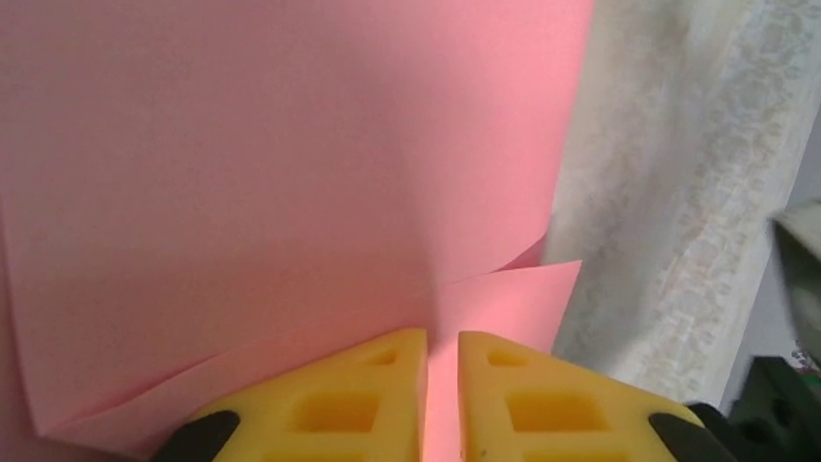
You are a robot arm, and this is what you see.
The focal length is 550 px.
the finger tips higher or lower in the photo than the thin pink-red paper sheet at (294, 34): Lower.
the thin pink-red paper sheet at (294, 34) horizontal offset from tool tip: Left by 0.017 m.
